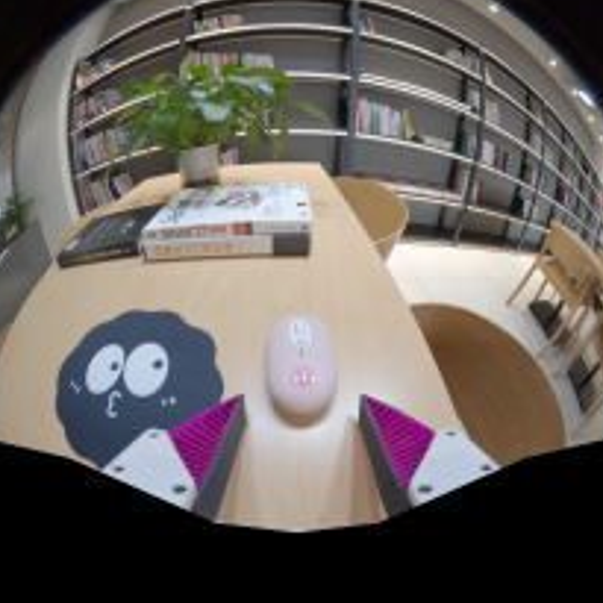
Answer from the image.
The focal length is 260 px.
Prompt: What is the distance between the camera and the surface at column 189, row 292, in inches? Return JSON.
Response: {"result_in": 12.1}

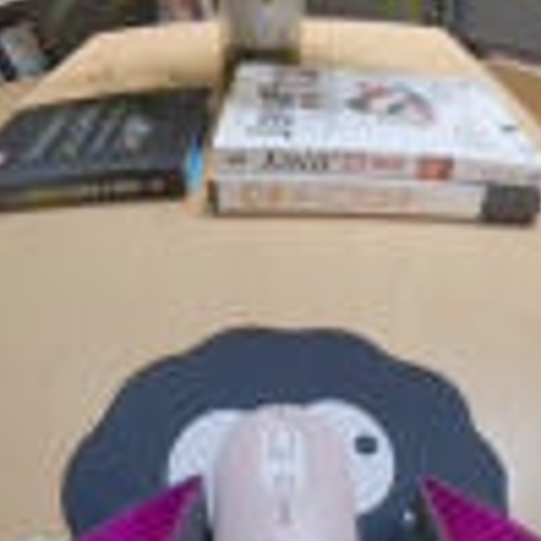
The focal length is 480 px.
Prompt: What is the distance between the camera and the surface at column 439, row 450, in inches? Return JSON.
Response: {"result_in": 8.6}

